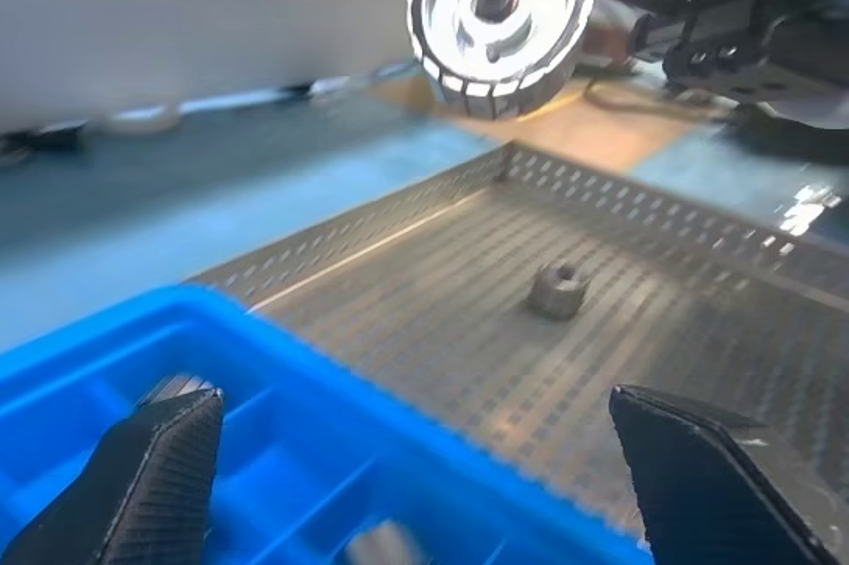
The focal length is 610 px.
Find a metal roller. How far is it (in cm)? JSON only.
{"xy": [494, 39], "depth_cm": 24.1}
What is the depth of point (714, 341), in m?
0.398
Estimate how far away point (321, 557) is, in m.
0.217
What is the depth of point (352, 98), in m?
0.772
